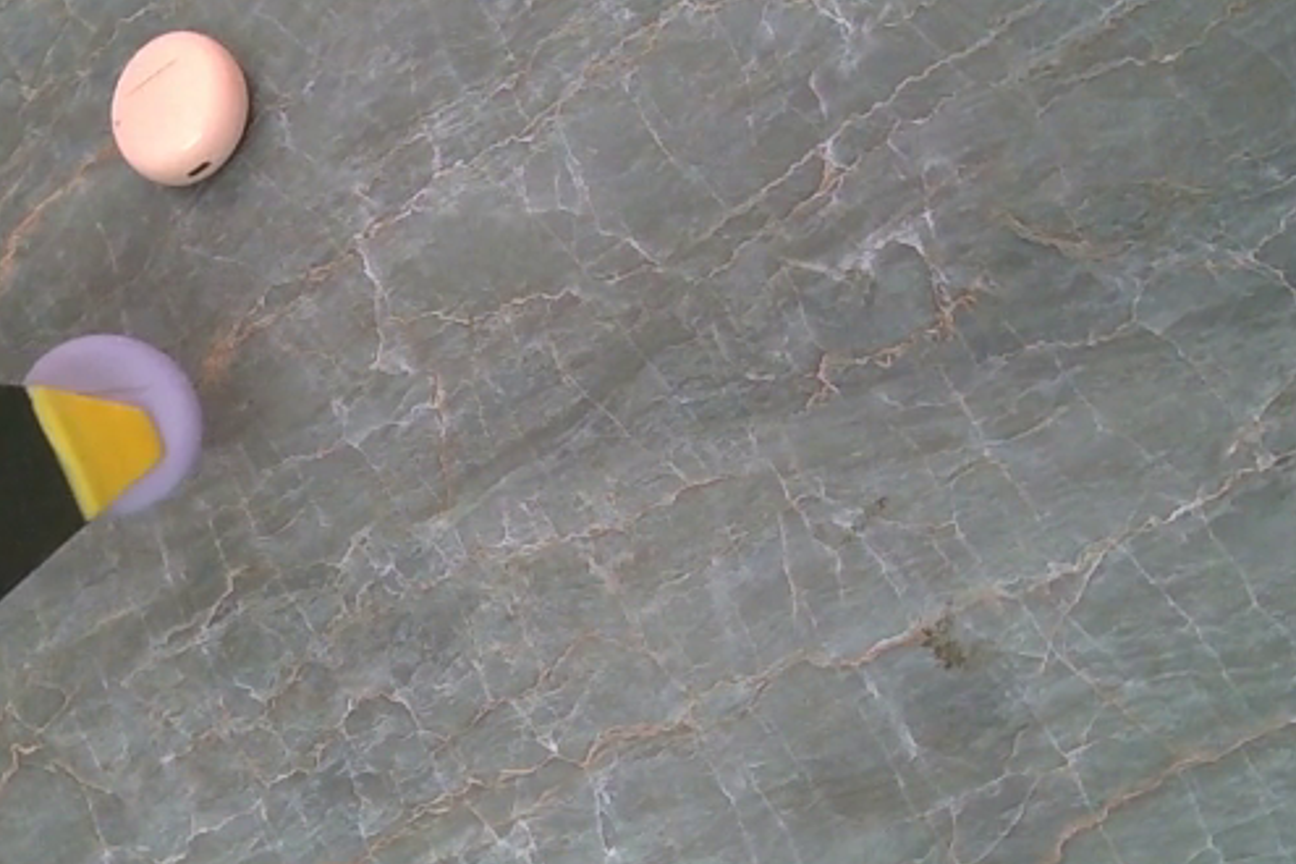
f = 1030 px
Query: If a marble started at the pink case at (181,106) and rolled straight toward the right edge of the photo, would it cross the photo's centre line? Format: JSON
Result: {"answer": "yes"}
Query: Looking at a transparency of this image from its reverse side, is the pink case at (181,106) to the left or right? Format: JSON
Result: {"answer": "right"}
